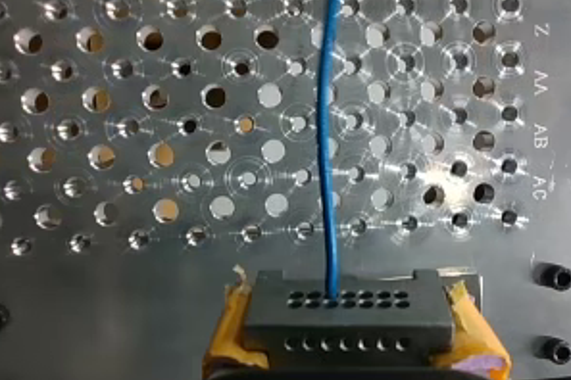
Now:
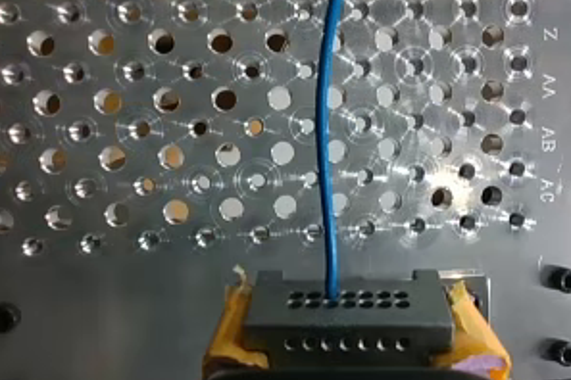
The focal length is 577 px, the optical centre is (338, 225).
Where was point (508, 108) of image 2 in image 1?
[500, 105]
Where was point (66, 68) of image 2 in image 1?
[54, 65]
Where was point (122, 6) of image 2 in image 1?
[109, 3]
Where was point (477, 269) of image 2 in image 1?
[469, 267]
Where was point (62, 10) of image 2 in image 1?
[49, 7]
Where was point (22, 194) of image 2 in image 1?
[10, 194]
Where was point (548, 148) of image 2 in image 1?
[541, 145]
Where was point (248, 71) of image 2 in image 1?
[238, 68]
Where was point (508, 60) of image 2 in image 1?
[500, 56]
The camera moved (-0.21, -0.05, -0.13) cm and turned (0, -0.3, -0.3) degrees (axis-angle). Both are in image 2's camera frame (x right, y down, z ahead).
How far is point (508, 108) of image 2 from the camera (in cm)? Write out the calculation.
Match in image 1: (500, 105)
Lens distortion: small
With the camera's turn undone = (500, 105) rotated by (0, 0.3, 0.3) degrees = (504, 106)
Disparity in x = 504 − 508 = -4 px, too small to triangulate
Estimated depth ≈ 22.2 cm
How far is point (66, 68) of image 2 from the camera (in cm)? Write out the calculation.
Match in image 1: (54, 65)
Lens distortion: small
With the camera's turn undone = (54, 65) rotated by (0, 0.3, 0.3) degrees = (59, 64)
Disparity in x = 59 − 66 = -7 px, too small to triangulate
Estimated depth ≈ 20.0 cm
